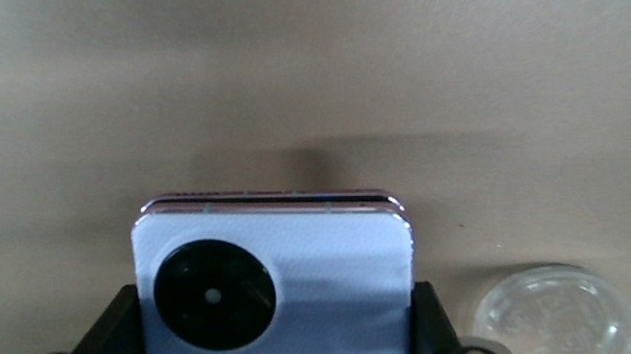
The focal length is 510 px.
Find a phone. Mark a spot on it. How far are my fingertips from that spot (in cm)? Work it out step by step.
Where the fingertips would meet: at (278, 298), depth ≈ 16.4 cm
Phone: at (275, 294), depth ≈ 12.6 cm
Forward = object depth − fingertip depth = 12.6 − 16.4 = -3.8 cm
Right of the fingertips ≈ 0.2 cm
Down from the fingertips ≈ -1.5 cm
Total distance = √(forward² + right² + down²) = √((-3.8)² + 0.2² + (-1.5)²) = 4.1 cm
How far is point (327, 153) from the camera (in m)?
0.186
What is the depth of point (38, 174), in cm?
19.6
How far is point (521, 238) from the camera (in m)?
0.190
